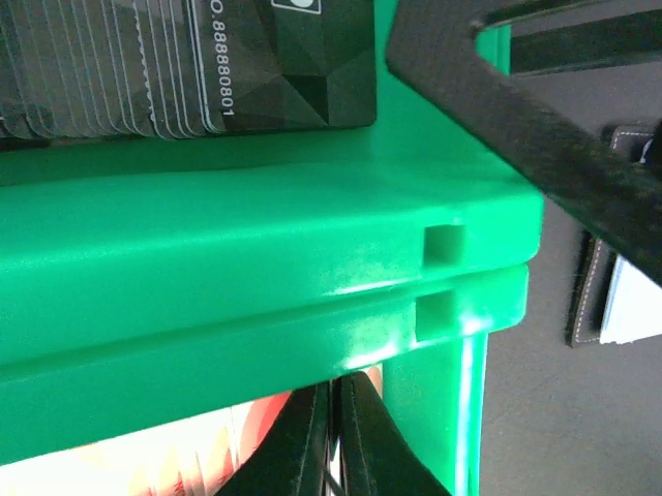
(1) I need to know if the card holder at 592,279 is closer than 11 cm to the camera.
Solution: No.
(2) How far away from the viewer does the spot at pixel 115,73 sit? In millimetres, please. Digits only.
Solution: 85
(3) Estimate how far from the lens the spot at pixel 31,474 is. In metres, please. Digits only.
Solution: 0.098
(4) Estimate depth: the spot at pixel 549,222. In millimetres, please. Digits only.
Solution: 173
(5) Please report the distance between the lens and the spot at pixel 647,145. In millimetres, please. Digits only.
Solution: 175
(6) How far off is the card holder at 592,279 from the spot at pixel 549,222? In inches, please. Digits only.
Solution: 1.6
